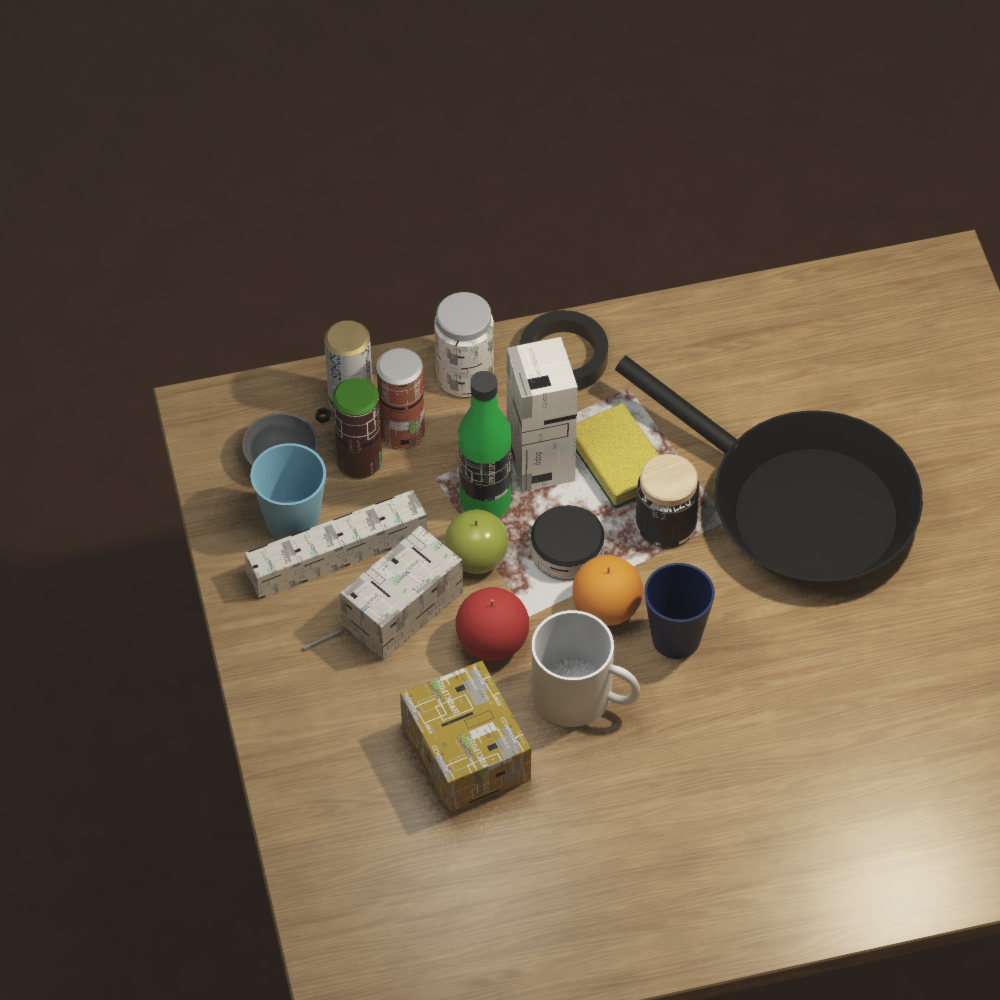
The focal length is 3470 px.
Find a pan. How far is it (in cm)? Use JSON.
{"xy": [806, 489], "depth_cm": 404.9}
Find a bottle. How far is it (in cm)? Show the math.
Position in the image: (485, 450)
Opposite edges: (458, 444), (510, 444)
Apparent span = 510 - 458 = 52 px
True span: about 5.9 cm
Distance from the camera = focal length * true span / apparent span = 3470 * 5.9 / 52 = 393.7 cm
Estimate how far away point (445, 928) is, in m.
3.730
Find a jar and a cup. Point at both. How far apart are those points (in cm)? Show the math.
Jar: at (463, 341), depth: about 404.2 cm
Cup: at (289, 488), depth: about 402.8 cm
Gap in the image plane: about 26.5 cm
Depth gap = 404.2 - 402.8 = 1.4 cm
Straight-line distance = sqrt(gap in the image plane^2 + depth gap^2) = sqrt(26.5^2 + 1.4^2) = 26.5 cm
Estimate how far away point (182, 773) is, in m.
4.816
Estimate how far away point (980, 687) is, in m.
3.899
